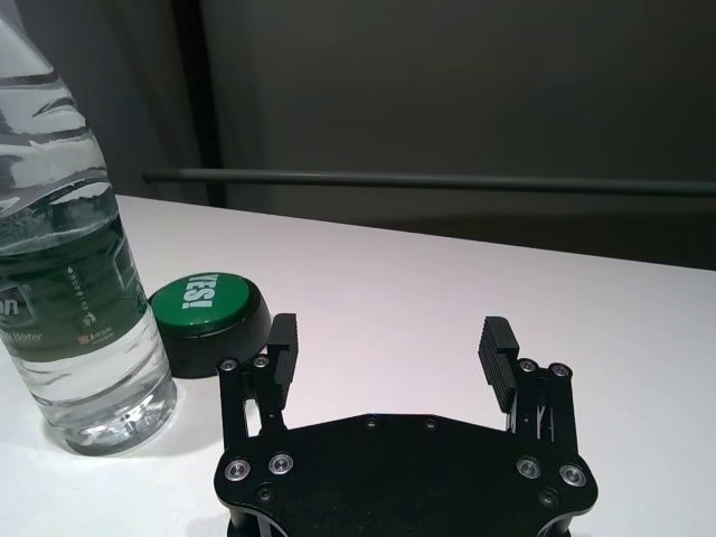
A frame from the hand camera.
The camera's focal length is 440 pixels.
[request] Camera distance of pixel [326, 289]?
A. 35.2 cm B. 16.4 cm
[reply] A
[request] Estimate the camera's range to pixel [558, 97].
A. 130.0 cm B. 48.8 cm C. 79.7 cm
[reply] C
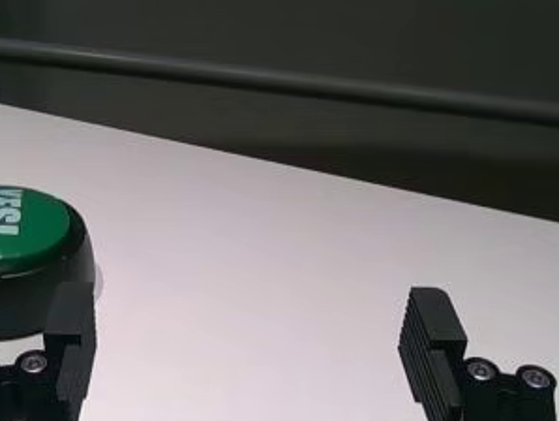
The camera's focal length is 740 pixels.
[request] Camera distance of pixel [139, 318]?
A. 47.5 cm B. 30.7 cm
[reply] B
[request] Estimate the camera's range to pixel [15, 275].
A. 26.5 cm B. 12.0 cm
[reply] A
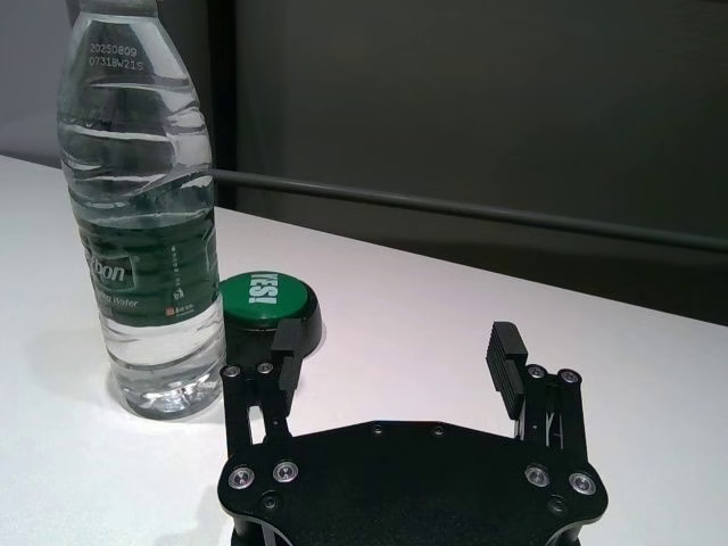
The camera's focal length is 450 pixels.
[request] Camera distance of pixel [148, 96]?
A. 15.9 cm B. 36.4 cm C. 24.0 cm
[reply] A
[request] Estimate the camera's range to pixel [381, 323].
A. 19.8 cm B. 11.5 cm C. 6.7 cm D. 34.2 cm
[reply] D
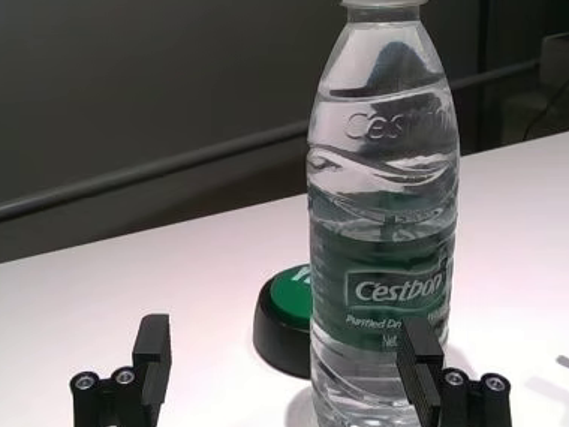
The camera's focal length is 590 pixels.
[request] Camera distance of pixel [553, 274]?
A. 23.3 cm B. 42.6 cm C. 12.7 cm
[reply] B
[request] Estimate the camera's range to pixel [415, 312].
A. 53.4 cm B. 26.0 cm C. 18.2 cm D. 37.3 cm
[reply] B
